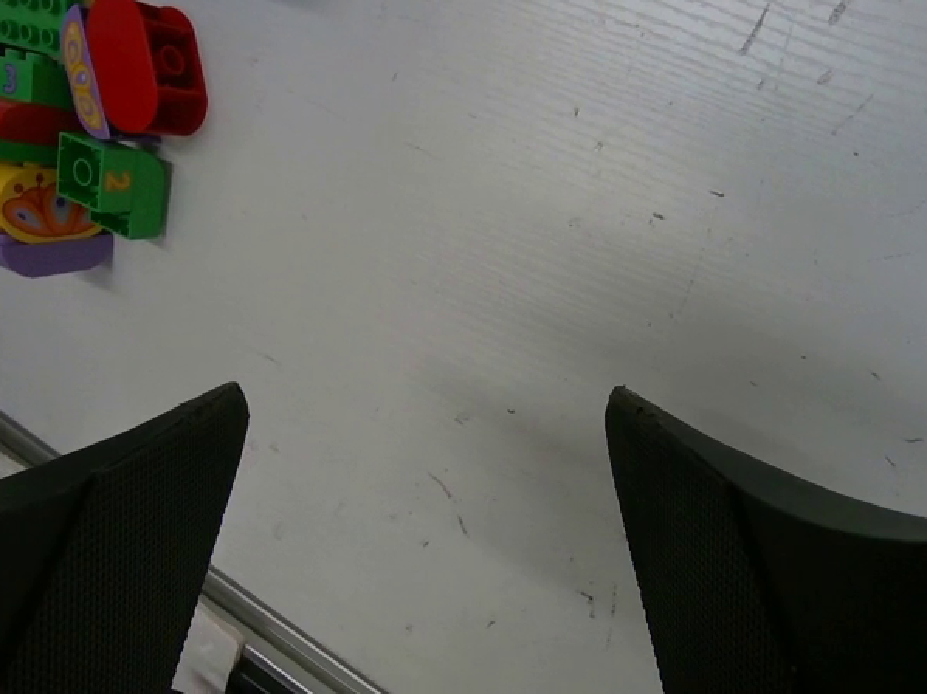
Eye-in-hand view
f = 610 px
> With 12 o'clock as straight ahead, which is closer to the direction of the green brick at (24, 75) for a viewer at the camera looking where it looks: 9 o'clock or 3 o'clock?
9 o'clock
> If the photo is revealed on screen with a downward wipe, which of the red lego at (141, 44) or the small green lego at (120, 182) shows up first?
The red lego
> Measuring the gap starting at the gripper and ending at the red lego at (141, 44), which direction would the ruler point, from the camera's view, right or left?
Left
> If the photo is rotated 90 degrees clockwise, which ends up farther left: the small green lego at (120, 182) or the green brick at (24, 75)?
The small green lego
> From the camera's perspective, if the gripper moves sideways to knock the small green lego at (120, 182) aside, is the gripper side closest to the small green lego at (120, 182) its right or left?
Left
